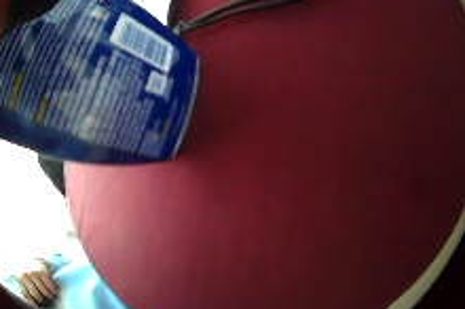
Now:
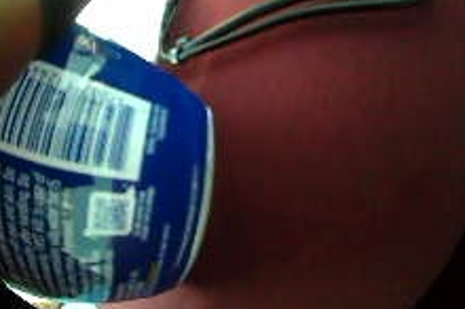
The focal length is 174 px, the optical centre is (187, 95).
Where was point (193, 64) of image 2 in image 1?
[188, 35]
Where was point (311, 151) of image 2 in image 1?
[244, 69]
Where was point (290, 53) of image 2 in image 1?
[239, 29]
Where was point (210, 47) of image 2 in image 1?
[198, 26]
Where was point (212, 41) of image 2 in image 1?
[200, 22]
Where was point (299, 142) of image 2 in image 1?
[238, 67]
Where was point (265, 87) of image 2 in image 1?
[225, 45]
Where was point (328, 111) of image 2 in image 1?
[252, 53]
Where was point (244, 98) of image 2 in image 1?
[215, 50]
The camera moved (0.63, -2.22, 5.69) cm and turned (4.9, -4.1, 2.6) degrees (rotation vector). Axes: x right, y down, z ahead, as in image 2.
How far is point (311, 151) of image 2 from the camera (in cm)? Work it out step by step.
In image 1: (244, 69)
Lens distortion: too large to triangulate
Depth by eye ~ 3.5 cm
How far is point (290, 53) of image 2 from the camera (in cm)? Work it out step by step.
In image 1: (239, 29)
Lens distortion: too large to triangulate
Depth by eye ~ 5.0 cm
